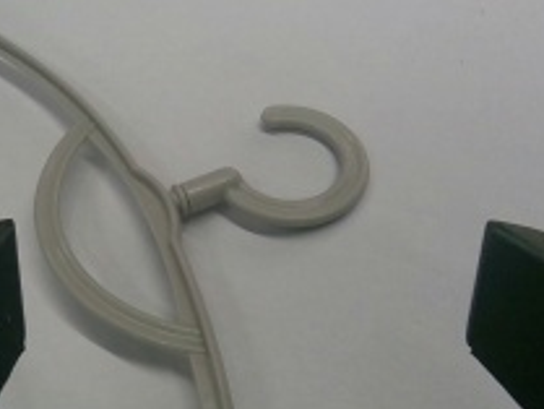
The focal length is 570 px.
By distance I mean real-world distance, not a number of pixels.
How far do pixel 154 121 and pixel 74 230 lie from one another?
66mm

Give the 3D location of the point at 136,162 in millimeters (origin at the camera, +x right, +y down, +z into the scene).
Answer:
(-60, -18, 245)

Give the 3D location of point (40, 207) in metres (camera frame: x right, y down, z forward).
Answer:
(-0.098, 0.001, 0.227)

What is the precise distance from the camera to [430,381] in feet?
0.626

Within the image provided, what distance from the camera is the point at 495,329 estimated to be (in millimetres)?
98

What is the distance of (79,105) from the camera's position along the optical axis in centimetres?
26.1

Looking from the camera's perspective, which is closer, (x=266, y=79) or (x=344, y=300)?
(x=344, y=300)

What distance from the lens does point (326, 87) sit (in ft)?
0.893

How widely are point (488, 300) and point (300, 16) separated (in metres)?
0.234

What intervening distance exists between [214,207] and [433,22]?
0.154 meters

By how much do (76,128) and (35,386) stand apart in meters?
0.119

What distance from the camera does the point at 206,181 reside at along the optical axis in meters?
0.226

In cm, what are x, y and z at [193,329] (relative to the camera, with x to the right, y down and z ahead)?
(-2.8, 4.5, 19.8)

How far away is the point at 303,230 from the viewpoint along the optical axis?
22.5 centimetres

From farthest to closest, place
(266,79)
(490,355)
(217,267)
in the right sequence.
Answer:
(266,79)
(217,267)
(490,355)

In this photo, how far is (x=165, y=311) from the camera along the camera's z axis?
20.5cm

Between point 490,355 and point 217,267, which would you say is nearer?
point 490,355

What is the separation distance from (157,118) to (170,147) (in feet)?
0.065

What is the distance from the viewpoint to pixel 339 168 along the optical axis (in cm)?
24.3

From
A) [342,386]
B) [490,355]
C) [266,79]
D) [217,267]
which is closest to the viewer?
[490,355]

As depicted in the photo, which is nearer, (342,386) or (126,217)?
(342,386)

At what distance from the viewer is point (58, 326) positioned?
0.200m
